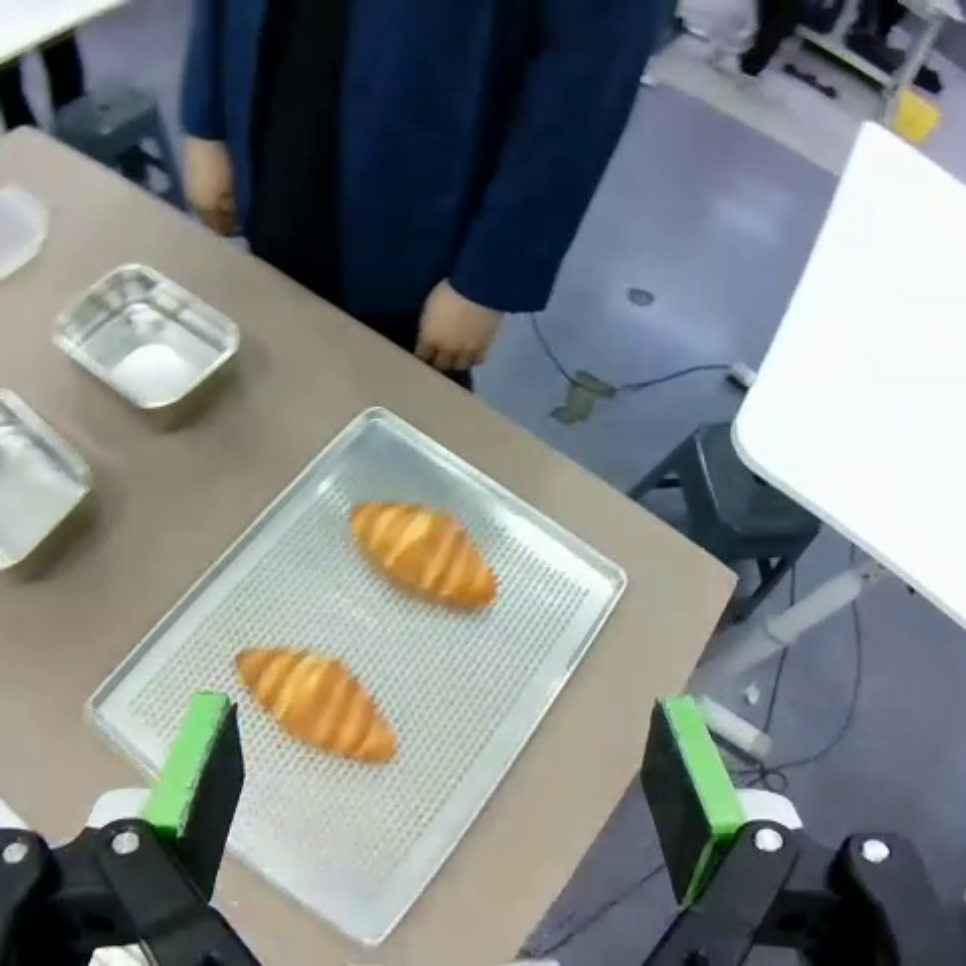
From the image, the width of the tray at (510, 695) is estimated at three hundred eleven millimetres.
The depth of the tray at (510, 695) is six hundred ten millimetres.
